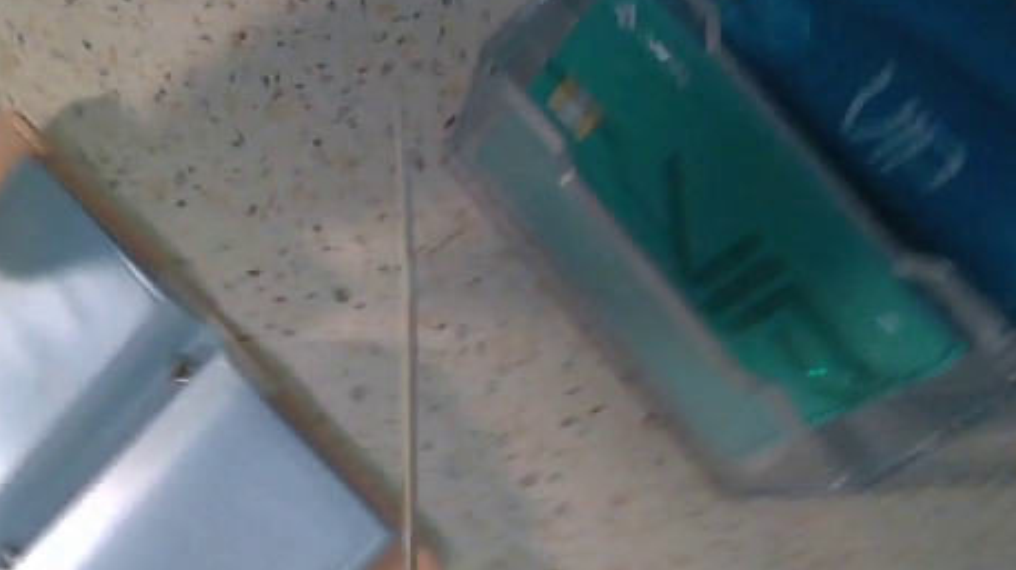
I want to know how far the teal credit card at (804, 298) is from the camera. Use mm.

Depth: 156 millimeters.

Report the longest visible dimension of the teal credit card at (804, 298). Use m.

I make the teal credit card at (804, 298) about 0.086 meters.

